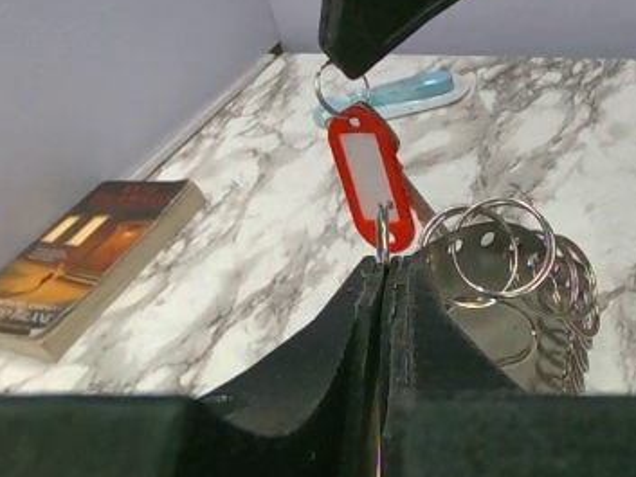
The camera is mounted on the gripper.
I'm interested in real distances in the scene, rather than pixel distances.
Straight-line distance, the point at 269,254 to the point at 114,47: 30.3 cm.
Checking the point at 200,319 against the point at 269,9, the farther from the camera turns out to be the point at 269,9.
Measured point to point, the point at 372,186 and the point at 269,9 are 79.3 cm apart.
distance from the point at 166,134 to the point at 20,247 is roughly 20.7 cm
